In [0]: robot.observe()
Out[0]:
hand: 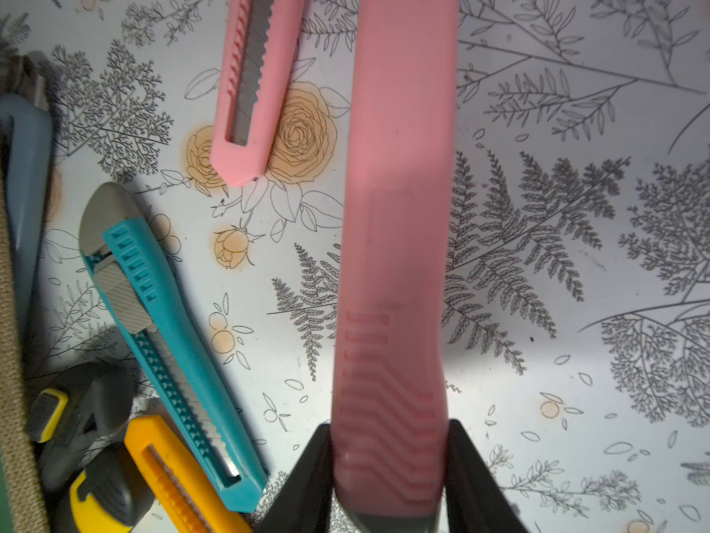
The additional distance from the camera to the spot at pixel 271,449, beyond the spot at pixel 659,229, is five centimetres.
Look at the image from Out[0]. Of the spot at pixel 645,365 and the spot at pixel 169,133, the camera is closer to the spot at pixel 645,365.
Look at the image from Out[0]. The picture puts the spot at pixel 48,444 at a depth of sixteen centimetres.
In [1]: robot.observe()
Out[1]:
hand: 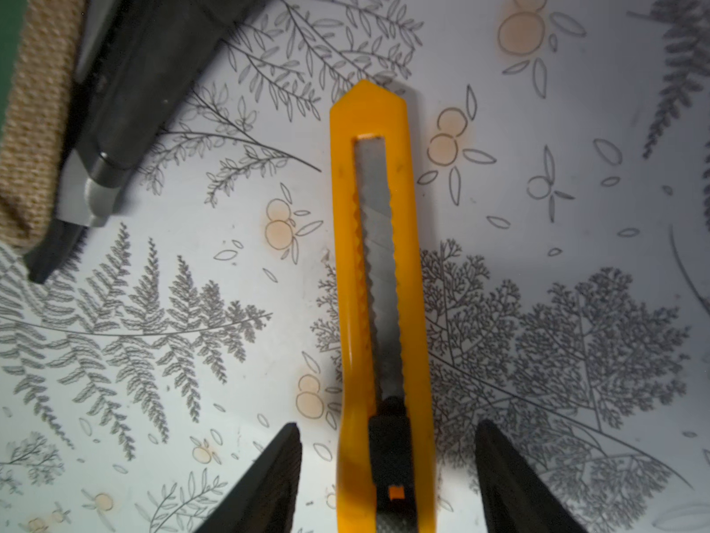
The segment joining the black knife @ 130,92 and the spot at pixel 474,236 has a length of eleven centimetres.
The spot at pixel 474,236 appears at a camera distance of nine centimetres.
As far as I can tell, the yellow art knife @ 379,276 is ten centimetres from the camera.
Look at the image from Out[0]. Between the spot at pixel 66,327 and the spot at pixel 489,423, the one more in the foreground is the spot at pixel 489,423.
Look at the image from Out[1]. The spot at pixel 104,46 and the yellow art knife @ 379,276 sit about eleven centimetres from each other.
